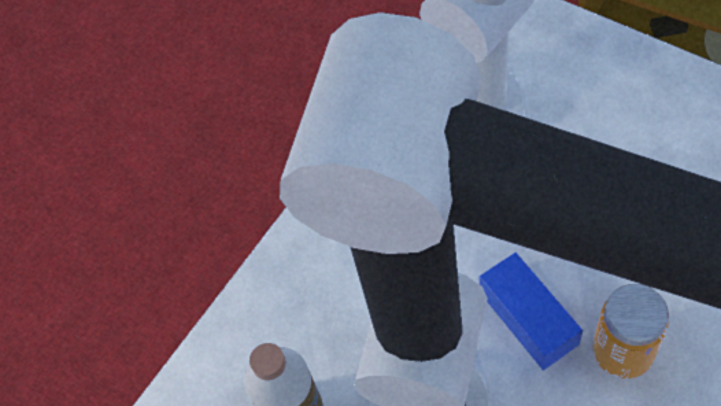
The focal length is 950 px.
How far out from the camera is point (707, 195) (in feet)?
1.651

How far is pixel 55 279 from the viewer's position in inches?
79.96

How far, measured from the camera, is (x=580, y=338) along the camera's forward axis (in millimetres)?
949

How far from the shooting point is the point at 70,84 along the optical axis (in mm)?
2293

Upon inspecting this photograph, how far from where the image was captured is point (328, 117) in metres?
0.491

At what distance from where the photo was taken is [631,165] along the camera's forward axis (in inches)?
19.90

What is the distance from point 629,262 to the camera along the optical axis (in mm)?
508

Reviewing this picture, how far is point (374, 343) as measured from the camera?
752 mm

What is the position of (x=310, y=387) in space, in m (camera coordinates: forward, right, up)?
(0.883, -0.045, -0.170)

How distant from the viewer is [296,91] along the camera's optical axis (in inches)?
87.17

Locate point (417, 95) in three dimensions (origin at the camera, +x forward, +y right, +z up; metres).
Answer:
(0.492, 0.030, 0.056)

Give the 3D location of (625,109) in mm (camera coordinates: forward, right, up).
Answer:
(1108, 314, 111)
